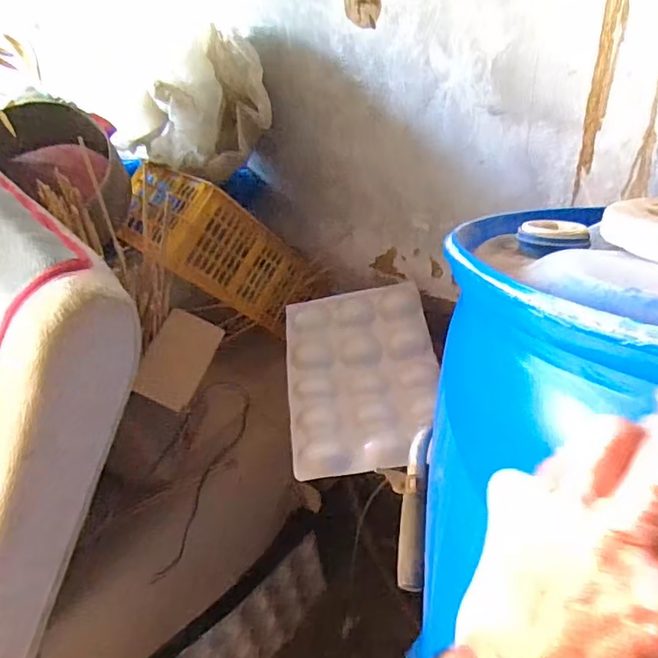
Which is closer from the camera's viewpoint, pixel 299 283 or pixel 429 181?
pixel 429 181

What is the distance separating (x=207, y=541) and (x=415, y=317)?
591mm

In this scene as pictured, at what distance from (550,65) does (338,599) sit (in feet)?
4.679

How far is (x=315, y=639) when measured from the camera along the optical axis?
151.1 centimetres

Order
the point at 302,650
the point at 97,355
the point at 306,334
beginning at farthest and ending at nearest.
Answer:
1. the point at 302,650
2. the point at 306,334
3. the point at 97,355

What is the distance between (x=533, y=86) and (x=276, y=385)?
2.549ft

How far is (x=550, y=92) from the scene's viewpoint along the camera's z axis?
0.771 meters

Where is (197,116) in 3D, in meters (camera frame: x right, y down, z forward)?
(-0.243, -0.393, 0.993)

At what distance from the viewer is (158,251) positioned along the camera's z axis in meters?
0.960

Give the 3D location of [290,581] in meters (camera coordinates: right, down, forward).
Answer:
(-0.103, 0.674, 1.432)

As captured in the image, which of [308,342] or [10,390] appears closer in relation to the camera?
[10,390]

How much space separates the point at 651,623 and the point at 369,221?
1.034 m

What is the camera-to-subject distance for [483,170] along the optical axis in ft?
3.005

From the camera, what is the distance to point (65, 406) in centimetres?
52.0

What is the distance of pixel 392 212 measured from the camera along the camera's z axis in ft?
3.683

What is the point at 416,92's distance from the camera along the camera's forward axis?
0.924 m

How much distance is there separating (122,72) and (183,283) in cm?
137.6

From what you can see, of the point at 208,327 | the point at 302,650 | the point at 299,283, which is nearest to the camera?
the point at 208,327

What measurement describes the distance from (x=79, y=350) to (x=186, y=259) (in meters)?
0.517

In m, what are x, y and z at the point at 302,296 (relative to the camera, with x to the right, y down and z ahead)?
(-0.062, -0.077, 1.270)

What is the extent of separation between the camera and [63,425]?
0.532 m

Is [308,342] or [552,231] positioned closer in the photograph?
[552,231]

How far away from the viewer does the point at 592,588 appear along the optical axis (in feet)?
0.701
